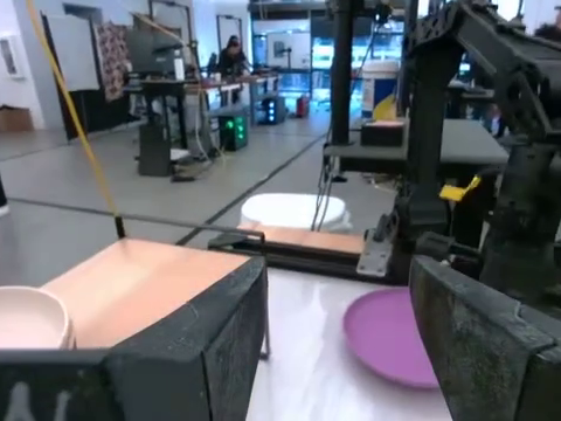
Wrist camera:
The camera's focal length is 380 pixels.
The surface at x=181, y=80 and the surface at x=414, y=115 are 370.7 cm apart.
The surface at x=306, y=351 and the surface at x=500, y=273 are 26.6 cm apart.
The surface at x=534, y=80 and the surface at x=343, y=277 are 43.7 cm apart.
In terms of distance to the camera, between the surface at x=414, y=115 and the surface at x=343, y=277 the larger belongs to the surface at x=343, y=277.
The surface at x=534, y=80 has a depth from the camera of 31.4 cm.
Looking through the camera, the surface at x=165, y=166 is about 385.7 cm away.
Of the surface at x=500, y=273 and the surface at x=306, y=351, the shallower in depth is the surface at x=500, y=273.
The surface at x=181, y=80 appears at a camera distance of 387.4 cm.
